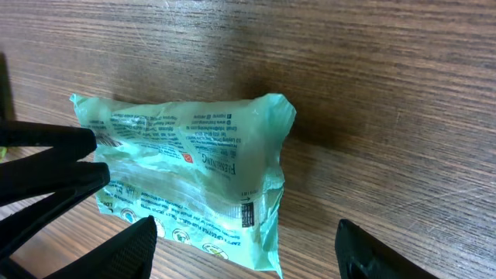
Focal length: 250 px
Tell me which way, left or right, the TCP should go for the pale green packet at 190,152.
For the pale green packet at 190,152, it's left.
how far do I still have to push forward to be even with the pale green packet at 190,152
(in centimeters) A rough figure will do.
The pale green packet at 190,152 is 2 cm ahead.
